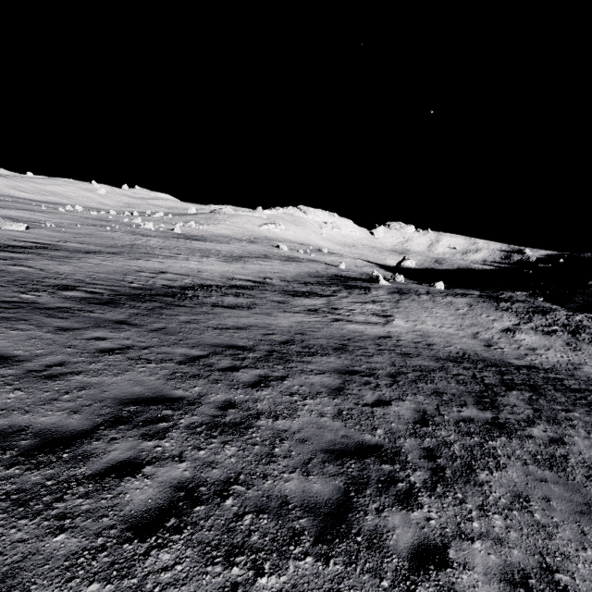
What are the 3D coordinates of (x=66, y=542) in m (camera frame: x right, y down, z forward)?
(-2.35, 2.52, 3.03)

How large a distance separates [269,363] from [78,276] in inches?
585

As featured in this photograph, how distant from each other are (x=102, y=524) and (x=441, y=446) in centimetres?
585

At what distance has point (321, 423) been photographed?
618 centimetres

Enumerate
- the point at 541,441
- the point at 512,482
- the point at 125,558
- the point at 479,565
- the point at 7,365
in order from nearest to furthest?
the point at 125,558
the point at 479,565
the point at 512,482
the point at 7,365
the point at 541,441

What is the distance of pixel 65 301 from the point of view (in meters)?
12.2

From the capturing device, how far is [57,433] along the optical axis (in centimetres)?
457

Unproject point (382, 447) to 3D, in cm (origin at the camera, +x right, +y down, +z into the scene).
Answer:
(166, 290, 568)

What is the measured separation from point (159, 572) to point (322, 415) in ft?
13.3

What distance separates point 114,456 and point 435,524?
462 centimetres

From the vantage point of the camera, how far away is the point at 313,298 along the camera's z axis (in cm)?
2361

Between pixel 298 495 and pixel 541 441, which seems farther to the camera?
pixel 541 441

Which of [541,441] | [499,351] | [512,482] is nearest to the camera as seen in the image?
[512,482]

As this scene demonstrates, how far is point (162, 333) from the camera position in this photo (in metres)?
10.2

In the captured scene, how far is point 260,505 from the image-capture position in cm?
388

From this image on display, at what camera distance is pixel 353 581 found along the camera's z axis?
10.3ft

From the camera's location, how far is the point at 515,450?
21.0 feet

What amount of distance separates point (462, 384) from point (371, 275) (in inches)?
1551

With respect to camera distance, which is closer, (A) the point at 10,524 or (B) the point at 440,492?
(A) the point at 10,524

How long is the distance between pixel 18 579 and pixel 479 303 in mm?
30042

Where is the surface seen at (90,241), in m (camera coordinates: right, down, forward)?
(-23.12, -6.08, 33.25)

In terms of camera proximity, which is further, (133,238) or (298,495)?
(133,238)

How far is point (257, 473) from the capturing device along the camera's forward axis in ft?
14.6
